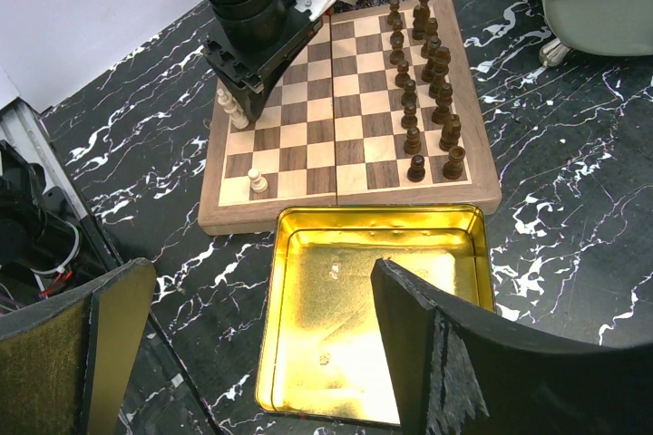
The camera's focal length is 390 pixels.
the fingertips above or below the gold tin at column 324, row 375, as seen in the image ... above
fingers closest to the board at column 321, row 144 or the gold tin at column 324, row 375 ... gold tin
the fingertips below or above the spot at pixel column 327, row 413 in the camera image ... above
